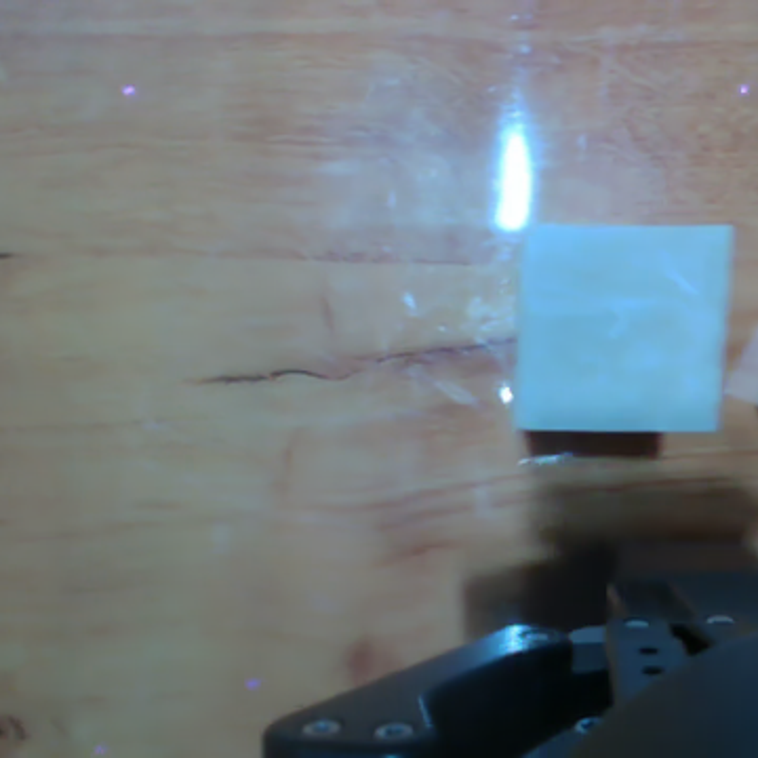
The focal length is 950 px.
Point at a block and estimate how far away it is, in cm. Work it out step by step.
Position in the image: (624, 285)
Opposite edges: (519, 328), (725, 328)
Apparent size = 725 - 519 = 206 px
Physical size ≈ 5.8 cm
Distance = focal length · physical size / apparent size = 950 · 5.8 / 206 = 26.7 cm
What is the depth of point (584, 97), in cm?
43.7
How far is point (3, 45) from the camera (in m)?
0.445
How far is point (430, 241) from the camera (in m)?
0.445
